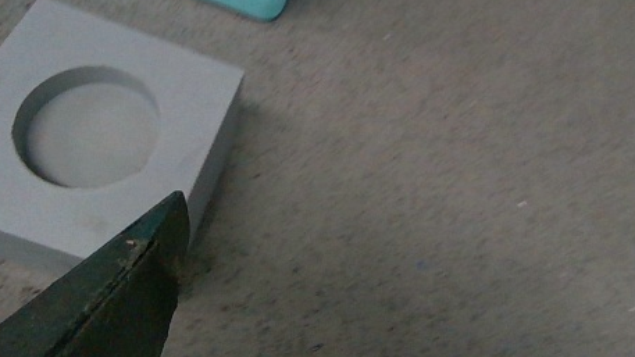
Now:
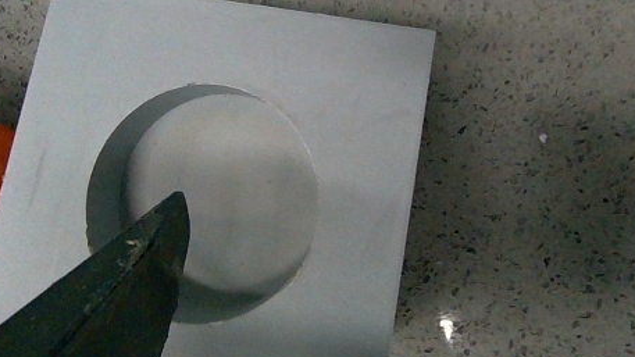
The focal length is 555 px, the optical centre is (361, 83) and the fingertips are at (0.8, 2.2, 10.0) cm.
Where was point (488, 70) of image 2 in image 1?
[282, 142]
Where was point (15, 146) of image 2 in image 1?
out of view
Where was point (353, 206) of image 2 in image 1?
[179, 141]
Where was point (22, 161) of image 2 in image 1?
out of view
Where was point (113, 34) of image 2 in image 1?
[64, 31]
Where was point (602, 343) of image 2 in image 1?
[320, 332]
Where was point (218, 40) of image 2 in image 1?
[125, 49]
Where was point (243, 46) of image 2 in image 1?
[139, 53]
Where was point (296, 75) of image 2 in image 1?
[164, 74]
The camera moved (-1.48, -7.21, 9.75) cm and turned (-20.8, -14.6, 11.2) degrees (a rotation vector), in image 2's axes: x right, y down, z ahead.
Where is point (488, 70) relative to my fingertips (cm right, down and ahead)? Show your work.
Same point in image 1: (282, 142)
Lens distortion: small
With the camera's turn undone = (282, 142) rotated by (20.8, 14.6, -11.2) degrees = (418, -62)
Shift in y = -62 - 70 = -132 px
Pixels from centre = -62 - 83 = -145 px
Depth = (focal length * move down - pixels from centre * move ahead) / shift = (555 * (-7.21) - (-145) * 9.75) / (-132) = (-4001.55 - (-1413.75)) / (-132) = -2587.8 / (-132) = 19.6 cm
Right of the camera = (x - centre x) * depth / focal length = (488 - 361) * 19.6 / 555 = 4.5 cm
Down from the camera = (y - centre y) * depth / focal length = (70 - 83) * 19.6 / 555 = -0.5 cm
Offset = (right, down, depth) - fingertips = (4.5, -0.5, 19.6) - (0.8, 2.2, 10.0) = (3.7, -2.7, 9.6) cm
Would closing now pinch that exact spot? no
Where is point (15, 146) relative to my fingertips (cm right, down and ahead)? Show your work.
Same point in image 1: out of view, so can't triangulate
Depth by eye ~ 12.1 cm
Right of the camera = (x - centre x) * depth / focal length = (15 - 361) * 12.1 / 555 = -7.5 cm
Down from the camera = (y - centre y) * depth / focal length = (146 - 83) * 12.1 / 555 = 1.4 cm
Offset = (right, down, depth) - fingertips = (-7.5, 1.4, 12.1) - (0.8, 2.2, 10.0) = (-8.3, -0.8, 2.1) cm
Would closing now pinch that exact spot? no
